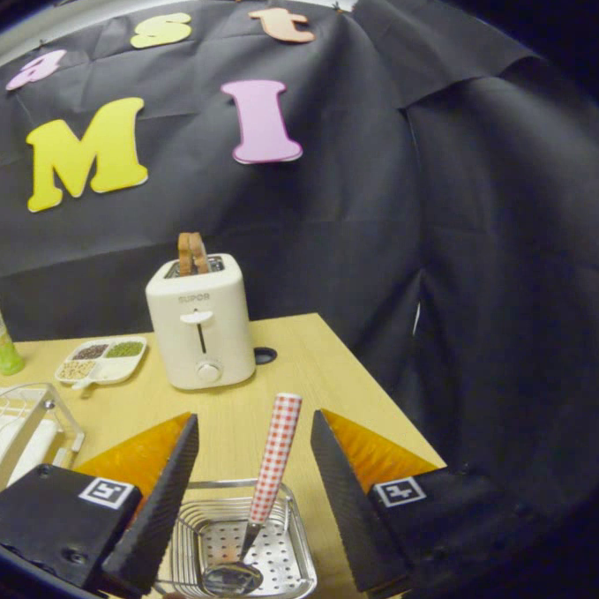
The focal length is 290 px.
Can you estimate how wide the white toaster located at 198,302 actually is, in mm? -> I'd estimate 123 mm.
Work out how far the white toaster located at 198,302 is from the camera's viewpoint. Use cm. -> 33.3 cm from the camera.
